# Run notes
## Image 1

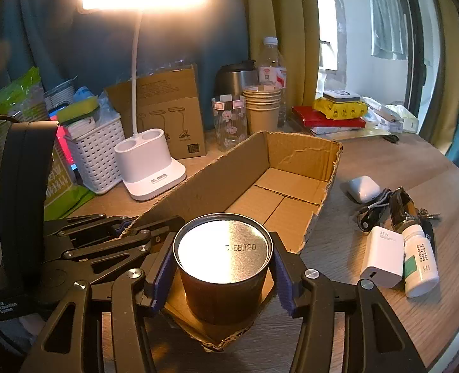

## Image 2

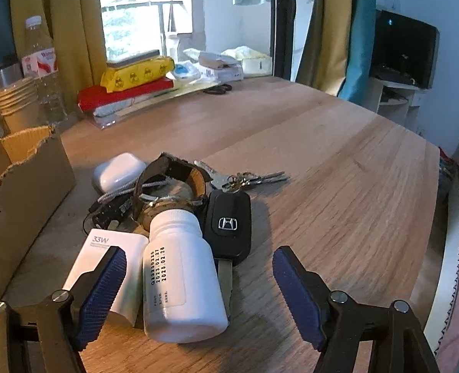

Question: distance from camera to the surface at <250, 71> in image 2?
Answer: ~51.3cm

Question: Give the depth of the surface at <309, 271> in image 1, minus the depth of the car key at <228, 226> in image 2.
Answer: -8.7cm

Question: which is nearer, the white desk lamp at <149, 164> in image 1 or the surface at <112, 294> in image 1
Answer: the surface at <112, 294> in image 1

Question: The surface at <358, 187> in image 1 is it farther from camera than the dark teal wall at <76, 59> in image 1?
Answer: no

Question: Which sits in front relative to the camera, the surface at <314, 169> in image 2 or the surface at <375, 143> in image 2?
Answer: the surface at <314, 169> in image 2

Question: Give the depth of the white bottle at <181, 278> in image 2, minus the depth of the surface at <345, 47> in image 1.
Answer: -139.4cm

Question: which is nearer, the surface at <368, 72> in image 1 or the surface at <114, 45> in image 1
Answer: the surface at <114, 45> in image 1

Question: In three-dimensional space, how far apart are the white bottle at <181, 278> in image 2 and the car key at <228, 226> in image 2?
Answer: ~6.5cm

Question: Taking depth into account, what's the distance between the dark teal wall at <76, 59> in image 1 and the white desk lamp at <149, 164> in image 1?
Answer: ~37.2cm

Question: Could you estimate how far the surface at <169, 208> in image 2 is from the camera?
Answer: ~15.6cm

